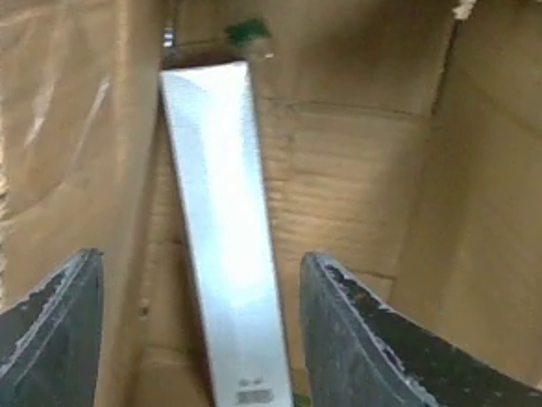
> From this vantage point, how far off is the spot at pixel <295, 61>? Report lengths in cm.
35.9
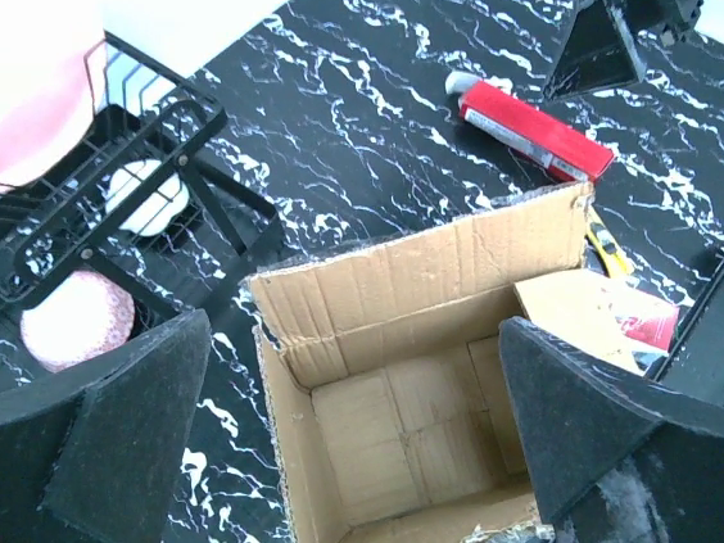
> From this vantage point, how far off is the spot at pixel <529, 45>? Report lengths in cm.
70.8
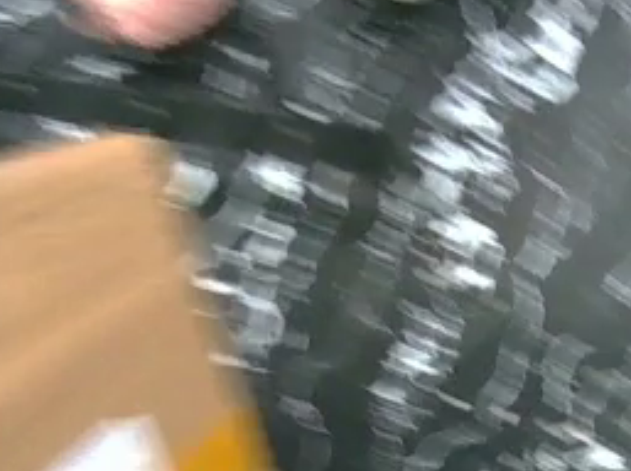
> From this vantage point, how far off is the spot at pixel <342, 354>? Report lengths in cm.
53.4
